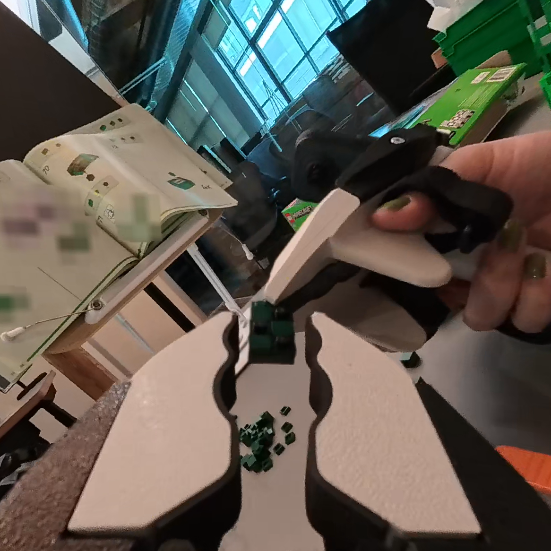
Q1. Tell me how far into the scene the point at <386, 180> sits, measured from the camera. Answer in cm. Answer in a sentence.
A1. In this image, the depth of the point at <386, 180> is roughly 17.5 cm.

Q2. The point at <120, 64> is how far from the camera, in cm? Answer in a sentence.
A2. From the lens, the point at <120, 64> is about 550.2 cm away.

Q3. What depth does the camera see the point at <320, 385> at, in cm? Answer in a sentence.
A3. The point at <320, 385> sits 9.4 cm from the camera.

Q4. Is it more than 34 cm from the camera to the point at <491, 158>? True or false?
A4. False

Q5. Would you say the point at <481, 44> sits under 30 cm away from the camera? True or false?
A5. False

